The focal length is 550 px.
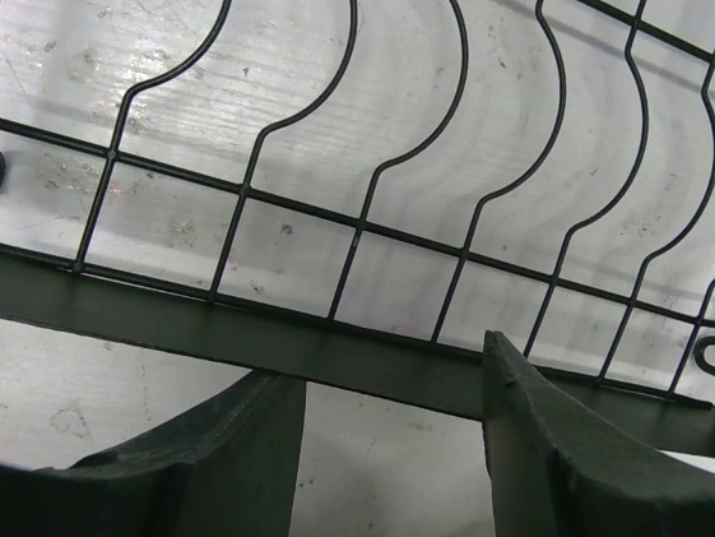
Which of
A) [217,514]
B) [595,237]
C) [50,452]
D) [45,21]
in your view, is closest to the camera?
[217,514]

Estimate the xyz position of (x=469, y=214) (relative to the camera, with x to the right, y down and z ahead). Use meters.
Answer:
(0.042, -0.020, 0.203)

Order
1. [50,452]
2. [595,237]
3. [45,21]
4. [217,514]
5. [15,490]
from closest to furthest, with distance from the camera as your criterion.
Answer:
[15,490] → [217,514] → [45,21] → [50,452] → [595,237]

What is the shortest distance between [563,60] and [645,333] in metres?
0.120

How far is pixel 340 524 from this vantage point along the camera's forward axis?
8.49 inches

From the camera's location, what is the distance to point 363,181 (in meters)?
0.193

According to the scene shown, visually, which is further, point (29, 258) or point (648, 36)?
point (648, 36)

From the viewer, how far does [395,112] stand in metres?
0.191

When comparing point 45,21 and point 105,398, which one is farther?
point 105,398

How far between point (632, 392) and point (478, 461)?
0.183 meters

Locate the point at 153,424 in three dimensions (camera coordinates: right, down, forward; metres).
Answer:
(-0.069, 0.053, 0.195)

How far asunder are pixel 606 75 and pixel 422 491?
0.179 meters

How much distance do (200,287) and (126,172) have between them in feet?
0.138

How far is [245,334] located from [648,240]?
0.165 m

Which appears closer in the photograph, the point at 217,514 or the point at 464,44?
the point at 217,514

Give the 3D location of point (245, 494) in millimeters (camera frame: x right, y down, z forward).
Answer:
(-14, 29, 71)

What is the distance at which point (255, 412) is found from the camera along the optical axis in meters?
0.092

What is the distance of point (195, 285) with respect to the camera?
189 millimetres

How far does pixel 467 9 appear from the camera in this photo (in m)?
0.189

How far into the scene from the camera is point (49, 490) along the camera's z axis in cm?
4.0

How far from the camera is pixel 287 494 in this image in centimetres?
9.2

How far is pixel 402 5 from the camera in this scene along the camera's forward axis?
185 mm
